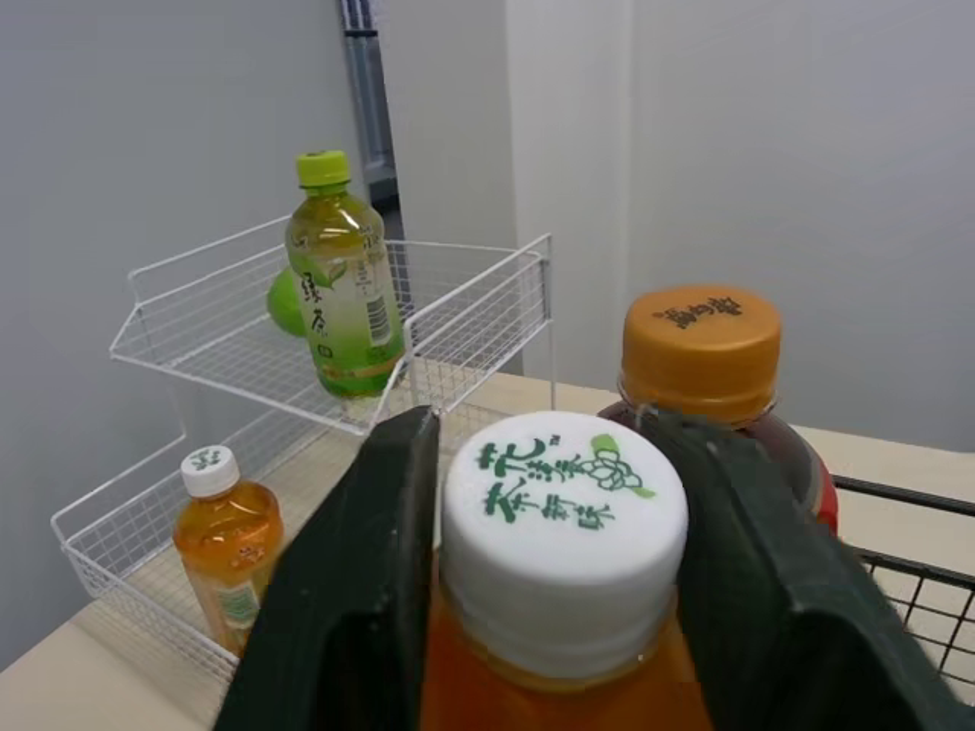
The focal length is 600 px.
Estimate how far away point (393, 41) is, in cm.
80.5
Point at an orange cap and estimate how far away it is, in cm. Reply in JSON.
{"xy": [703, 343], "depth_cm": 11.0}
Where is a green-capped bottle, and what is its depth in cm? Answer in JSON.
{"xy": [337, 247], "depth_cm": 36.1}
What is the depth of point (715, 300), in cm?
12.3
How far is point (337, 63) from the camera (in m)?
0.82
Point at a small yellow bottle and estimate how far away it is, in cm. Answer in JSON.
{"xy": [229, 536], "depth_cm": 34.7}
